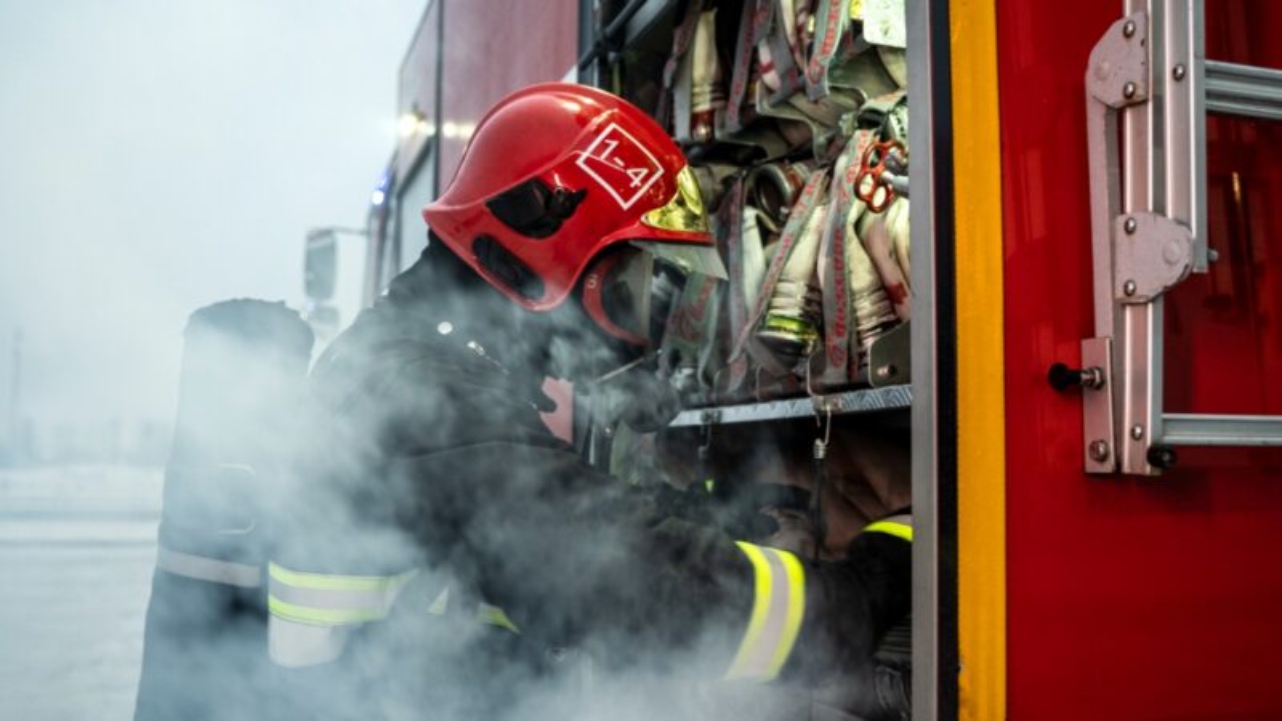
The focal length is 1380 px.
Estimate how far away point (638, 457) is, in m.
2.089
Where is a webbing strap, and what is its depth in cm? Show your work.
Pixel: (838, 273)
Opposite edges: (835, 385), (848, 141)
Apparent size = sqrt((848 - 835)^2 + (385 - 141)^2) = 244 px
True size: about 28.3 cm
Distance = focal length * true size / apparent size = 1380 * 28.3 / 244 = 160.1 cm
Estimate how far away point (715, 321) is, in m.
1.866
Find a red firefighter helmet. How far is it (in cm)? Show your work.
Pixel: (568, 193)
Opposite edges: (423, 209), (696, 183)
Apparent size = sqrt((696 - 423)^2 + (209 - 183)^2) = 274 px
True size: about 30.1 cm
Distance = focal length * true size / apparent size = 1380 * 30.1 / 274 = 151.6 cm
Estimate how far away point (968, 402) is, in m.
1.141
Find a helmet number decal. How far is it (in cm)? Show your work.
Pixel: (620, 165)
Opposite edges: (592, 141), (648, 189)
Apparent size = sqrt((648 - 592)^2 + (189 - 141)^2) = 74 px
True size: about 8.2 cm
Distance = focal length * true size / apparent size = 1380 * 8.2 / 74 = 152.9 cm
